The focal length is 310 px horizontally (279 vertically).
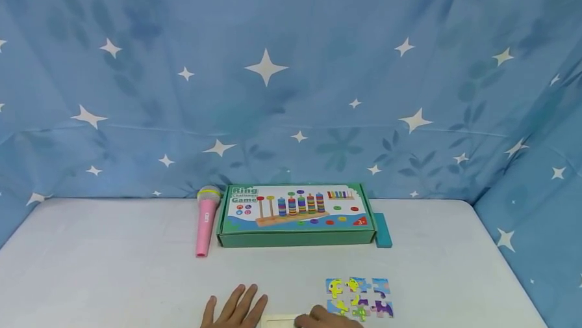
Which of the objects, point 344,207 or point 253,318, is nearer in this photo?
point 253,318

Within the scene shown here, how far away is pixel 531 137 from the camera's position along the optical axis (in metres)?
0.602

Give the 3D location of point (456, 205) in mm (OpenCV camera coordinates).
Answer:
(397, 110, 720)

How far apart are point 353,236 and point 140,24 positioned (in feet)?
1.764

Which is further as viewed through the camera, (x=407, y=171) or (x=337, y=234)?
(x=407, y=171)

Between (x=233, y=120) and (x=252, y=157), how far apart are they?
11.3cm

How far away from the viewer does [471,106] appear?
21.39 inches

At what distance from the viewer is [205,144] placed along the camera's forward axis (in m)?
0.599

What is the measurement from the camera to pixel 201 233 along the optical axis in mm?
620

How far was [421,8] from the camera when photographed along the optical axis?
0.423 metres

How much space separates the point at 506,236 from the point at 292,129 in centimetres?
50.5

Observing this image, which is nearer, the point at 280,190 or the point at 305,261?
the point at 305,261

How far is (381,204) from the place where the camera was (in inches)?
28.48

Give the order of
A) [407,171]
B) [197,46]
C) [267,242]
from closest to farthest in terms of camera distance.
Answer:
[197,46], [267,242], [407,171]

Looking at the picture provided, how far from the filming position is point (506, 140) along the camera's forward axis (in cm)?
58.7

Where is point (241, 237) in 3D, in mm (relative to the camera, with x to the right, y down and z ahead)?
(-96, 158, 596)

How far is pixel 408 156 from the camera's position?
0.644 m

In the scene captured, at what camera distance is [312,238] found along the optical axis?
0.612m

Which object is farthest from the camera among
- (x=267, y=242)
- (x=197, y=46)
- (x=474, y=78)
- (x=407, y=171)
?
(x=407, y=171)

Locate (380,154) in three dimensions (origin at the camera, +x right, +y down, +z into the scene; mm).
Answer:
(190, -22, 642)

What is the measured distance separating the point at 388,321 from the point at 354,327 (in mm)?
135

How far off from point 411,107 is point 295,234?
1.138 ft

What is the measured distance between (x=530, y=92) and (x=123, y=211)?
2.743 ft
